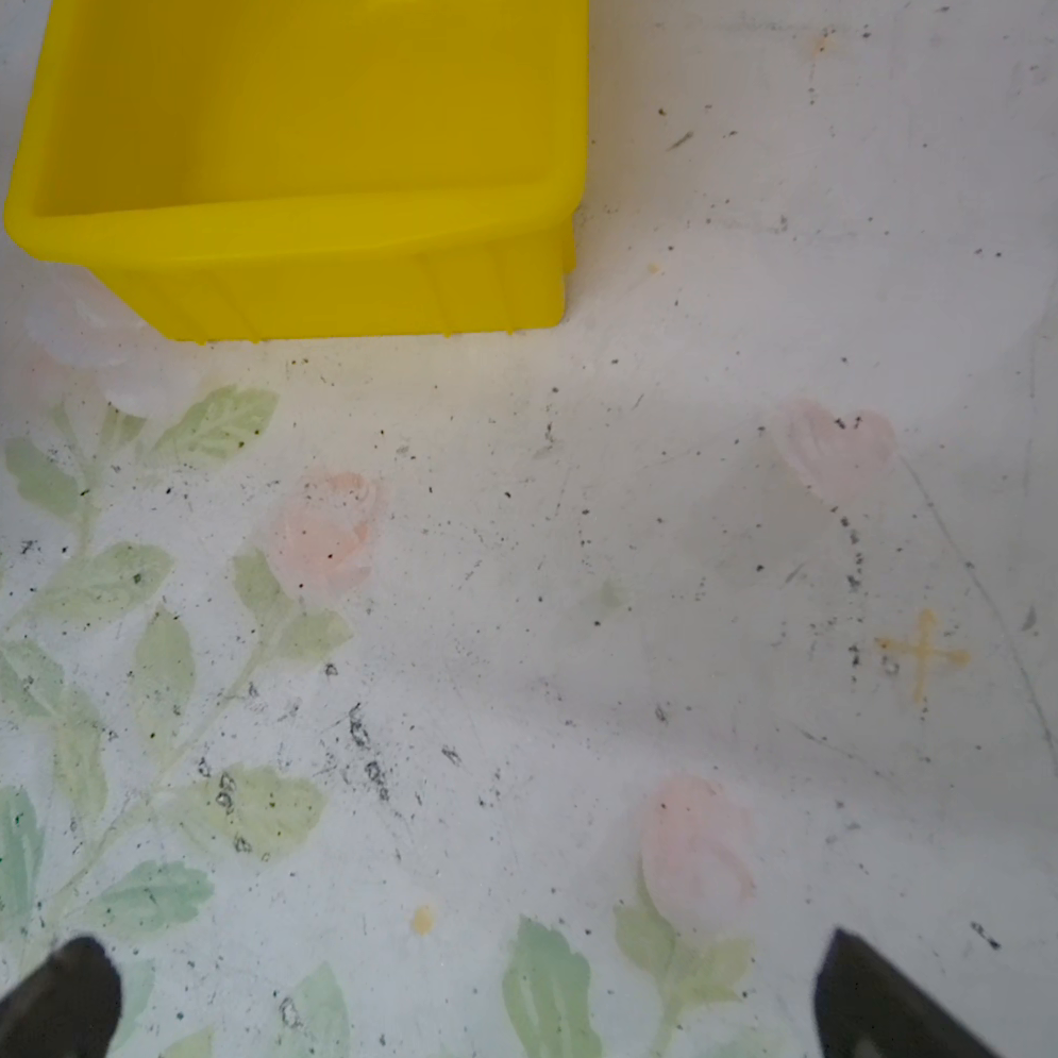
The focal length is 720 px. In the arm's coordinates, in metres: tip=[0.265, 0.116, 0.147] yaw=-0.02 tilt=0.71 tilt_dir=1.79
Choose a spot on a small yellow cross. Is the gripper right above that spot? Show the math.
Small yellow cross: pixel (917, 648)
Going straight down, the gripper lands at: (546, 830)
Error right in the image ≈ 0.113 m
Error up in the image ≈ 0.050 m
Image right, in the arm's axes = (cos(yaw), sin(yaw)) = (cos(-0.02), sin(-0.02)) = (1.000, -0.020)
Image up, in the arm's axes = (-sin(yaw), cos(yaw)) = (0.020, 1.000)
Move = error right × image right + error up × image up = 0.113 × (1.000, -0.020) + 0.050 × (0.020, 1.000) = (0.114, 0.048) m
Target = tip + move = (0.265, 0.116) + (0.114, 0.048) = (0.379, 0.164) m
Distance to move = √(0.114² + 0.048²) = 0.124 m
Lined up (within 0.02 m)? 0.124 ≥ 0.02, so no
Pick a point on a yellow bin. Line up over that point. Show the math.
Yellow bin: pixel (306, 138)
Going straight down, the gripper lands at: (546, 830)
Error right in the image ≈ -0.089 m
Error up in the image ≈ 0.252 m
Image right, in the arm's axes = (cos(yaw), sin(yaw)) = (cos(-0.02), sin(-0.02)) = (1.000, -0.020)
Image up, in the arm's axes = (-sin(yaw), cos(yaw)) = (0.020, 1.000)
Move = error right × image right + error up × image up = -0.089 × (1.000, -0.020) + 0.252 × (0.020, 1.000) = (-0.084, 0.254) m
Target = tip + move = (0.265, 0.116) + (-0.084, 0.254) = (0.181, 0.370) m
Distance to move = √((-0.084)² + 0.254²) = 0.268 m
Lined up before the move (within 0.02 m)? 0.268 ≥ 0.02, so no
